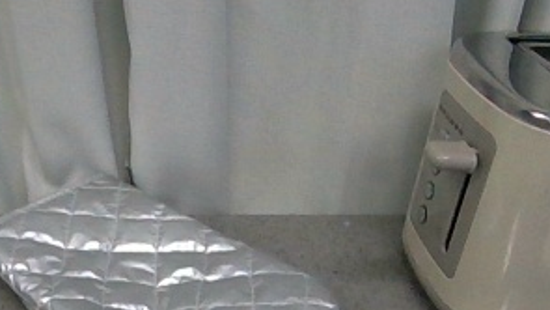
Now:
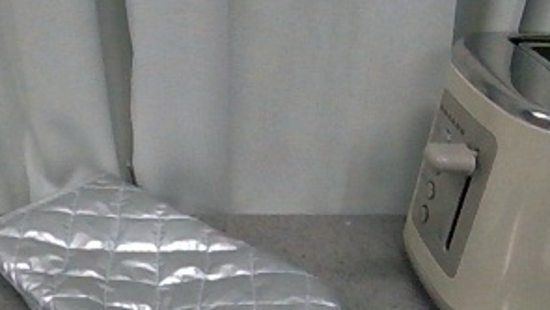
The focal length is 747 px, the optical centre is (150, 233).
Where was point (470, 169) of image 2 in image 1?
[471, 167]
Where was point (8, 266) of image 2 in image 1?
[5, 267]
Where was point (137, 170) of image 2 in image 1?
[135, 171]
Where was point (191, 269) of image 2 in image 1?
[189, 270]
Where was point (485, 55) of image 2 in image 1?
[484, 54]
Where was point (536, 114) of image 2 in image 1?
[534, 114]
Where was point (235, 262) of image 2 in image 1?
[234, 263]
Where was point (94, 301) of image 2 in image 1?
[92, 302]
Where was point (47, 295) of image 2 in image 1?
[45, 297]
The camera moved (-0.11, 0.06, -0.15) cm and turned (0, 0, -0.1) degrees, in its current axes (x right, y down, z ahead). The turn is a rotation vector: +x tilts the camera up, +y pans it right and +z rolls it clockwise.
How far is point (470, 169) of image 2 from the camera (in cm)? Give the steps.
In image 1: (471, 167)
Lens distortion: small
With the camera's turn undone = (471, 167) rotated by (0, 0, 0.1) degrees = (471, 168)
Shift in x = 471 - 470 = 1 px, too small to triangulate
Depth by eye ≈ 49.1 cm
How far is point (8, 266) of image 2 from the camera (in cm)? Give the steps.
In image 1: (5, 267)
Lens distortion: small
With the camera's turn undone = (5, 267) rotated by (0, 0, 0.1) degrees = (5, 267)
Shift in x = 5 - 8 = -3 px, too small to triangulate
Depth by eye ≈ 55.6 cm
